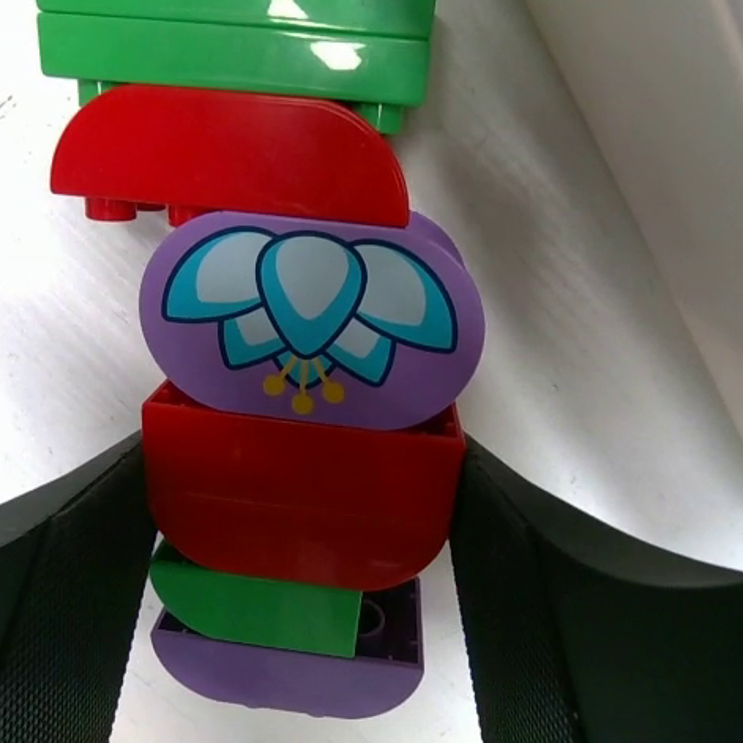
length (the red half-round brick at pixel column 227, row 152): 5.9 cm
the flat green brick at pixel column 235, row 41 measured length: 6.3 cm
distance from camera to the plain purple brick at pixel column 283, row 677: 14.4 cm
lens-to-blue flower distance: 11.0 cm
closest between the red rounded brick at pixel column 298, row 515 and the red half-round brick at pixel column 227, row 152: the red half-round brick
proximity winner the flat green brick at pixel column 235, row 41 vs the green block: the flat green brick
